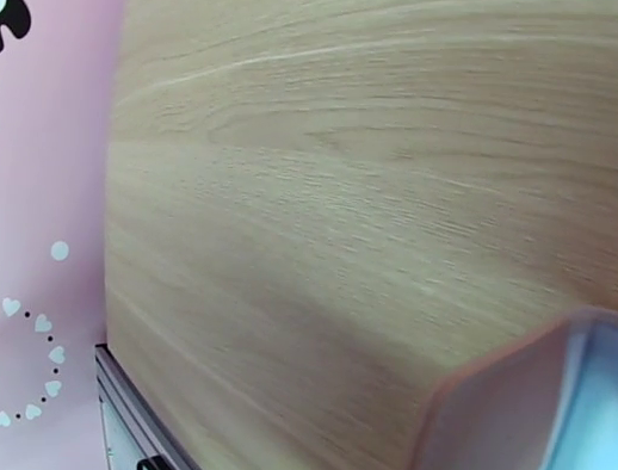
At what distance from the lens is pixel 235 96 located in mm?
265

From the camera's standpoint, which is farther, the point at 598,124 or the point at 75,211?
the point at 75,211

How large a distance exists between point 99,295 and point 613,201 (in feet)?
1.849

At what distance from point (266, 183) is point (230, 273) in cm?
6.0

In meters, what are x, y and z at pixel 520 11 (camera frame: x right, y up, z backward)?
(0.063, 0.071, -0.132)

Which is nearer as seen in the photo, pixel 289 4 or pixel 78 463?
pixel 289 4

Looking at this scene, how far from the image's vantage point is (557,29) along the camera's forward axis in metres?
0.123

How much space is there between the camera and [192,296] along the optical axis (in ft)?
1.048

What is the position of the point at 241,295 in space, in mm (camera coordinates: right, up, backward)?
(-36, -32, -267)

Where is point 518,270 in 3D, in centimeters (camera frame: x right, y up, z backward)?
(6.2, -0.9, -14.0)

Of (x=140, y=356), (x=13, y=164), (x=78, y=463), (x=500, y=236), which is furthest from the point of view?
(x=78, y=463)

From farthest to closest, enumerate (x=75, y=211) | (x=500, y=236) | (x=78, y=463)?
(x=78, y=463), (x=75, y=211), (x=500, y=236)

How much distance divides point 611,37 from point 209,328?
0.264 meters

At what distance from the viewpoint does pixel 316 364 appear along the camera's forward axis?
219 millimetres

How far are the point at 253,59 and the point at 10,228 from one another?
1.284 ft

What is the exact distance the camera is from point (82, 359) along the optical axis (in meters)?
0.566

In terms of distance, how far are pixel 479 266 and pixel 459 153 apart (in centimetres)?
3.7

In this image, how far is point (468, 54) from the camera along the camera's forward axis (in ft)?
0.490

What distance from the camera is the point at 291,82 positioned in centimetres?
22.5

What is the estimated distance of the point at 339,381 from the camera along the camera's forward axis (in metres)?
0.207

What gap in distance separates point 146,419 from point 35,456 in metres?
0.264

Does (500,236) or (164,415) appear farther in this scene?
(164,415)

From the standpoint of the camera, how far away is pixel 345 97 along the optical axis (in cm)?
19.6
